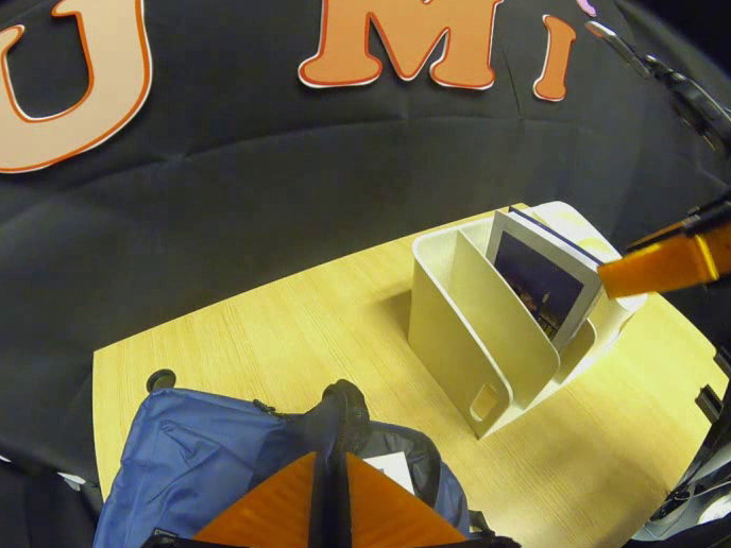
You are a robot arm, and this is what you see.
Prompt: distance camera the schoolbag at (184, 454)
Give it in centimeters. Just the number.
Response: 27.8

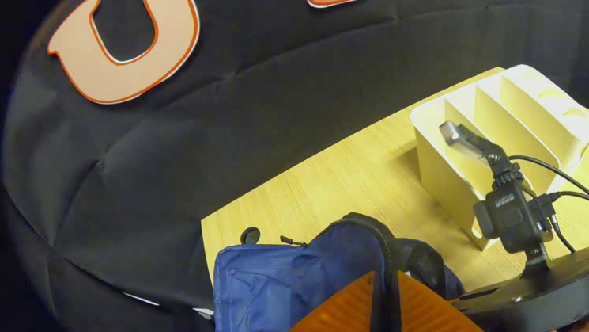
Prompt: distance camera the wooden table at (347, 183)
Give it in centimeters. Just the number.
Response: 57.5

